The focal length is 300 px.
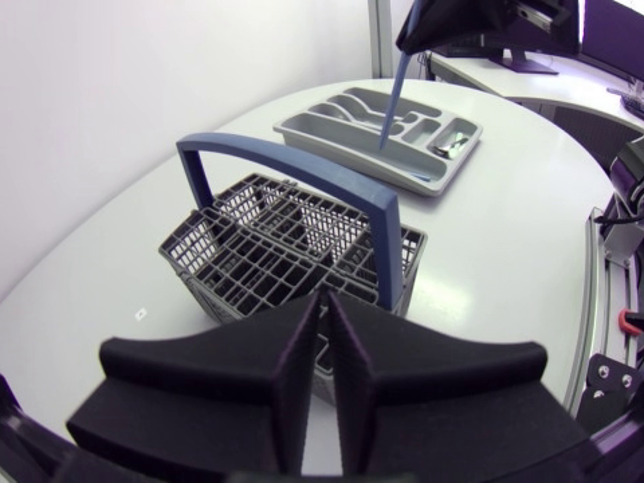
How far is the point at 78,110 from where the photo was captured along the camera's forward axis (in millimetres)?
444

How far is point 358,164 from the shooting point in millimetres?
506

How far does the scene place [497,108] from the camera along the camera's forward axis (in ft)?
2.273

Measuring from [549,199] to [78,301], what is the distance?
831 mm

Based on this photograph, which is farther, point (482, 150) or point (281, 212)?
point (482, 150)

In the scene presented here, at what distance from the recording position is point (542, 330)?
280 millimetres

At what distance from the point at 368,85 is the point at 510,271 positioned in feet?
2.501

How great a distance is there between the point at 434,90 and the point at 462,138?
13.31 inches

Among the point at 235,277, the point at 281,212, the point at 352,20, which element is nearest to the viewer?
the point at 235,277

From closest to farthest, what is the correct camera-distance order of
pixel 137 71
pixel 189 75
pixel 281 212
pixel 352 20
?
pixel 281 212
pixel 137 71
pixel 189 75
pixel 352 20

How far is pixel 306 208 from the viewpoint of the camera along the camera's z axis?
0.296m

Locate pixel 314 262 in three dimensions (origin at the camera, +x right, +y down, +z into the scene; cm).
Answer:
(-0.6, 1.7, 24.4)

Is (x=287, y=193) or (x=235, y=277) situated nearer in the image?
(x=235, y=277)

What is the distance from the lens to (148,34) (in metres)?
0.488

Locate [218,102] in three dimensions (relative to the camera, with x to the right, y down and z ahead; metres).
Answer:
(-0.289, -0.379, 0.742)

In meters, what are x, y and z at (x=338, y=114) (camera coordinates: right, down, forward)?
(0.038, -0.282, 0.637)

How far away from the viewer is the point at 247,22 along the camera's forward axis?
680 millimetres

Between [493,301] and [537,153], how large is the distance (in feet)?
1.378

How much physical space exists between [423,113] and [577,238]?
43.4 centimetres

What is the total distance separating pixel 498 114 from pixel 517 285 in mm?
559

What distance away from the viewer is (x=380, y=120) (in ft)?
2.114

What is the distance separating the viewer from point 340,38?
3.314 ft

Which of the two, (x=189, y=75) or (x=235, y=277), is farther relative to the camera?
(x=189, y=75)
